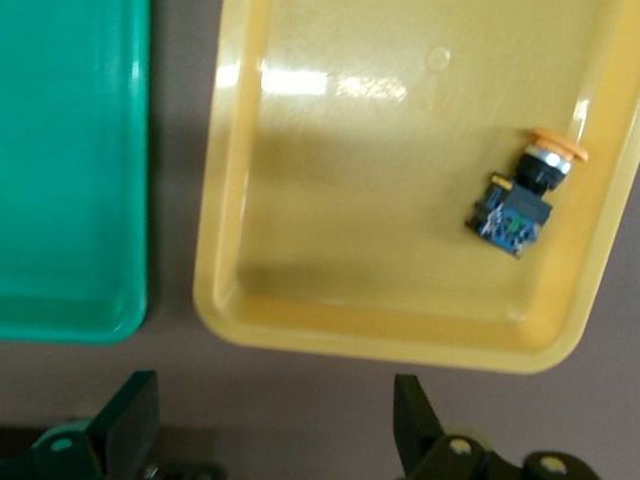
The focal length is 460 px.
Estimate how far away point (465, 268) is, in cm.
32.4
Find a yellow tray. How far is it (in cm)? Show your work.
Location: (390, 70)
Edges: (212, 117), (638, 160)
Size in pixels = √((638 − 212)² + (160 − 117)²) = 428 px
Physical size ≈ 26.5 cm
Distance from the camera = focal length × physical size / size in pixels = 460 × 26.5 / 428 = 28.5 cm
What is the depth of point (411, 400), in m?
0.131
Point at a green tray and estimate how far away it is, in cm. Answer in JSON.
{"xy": [39, 22], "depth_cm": 26.6}
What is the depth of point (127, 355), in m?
0.322
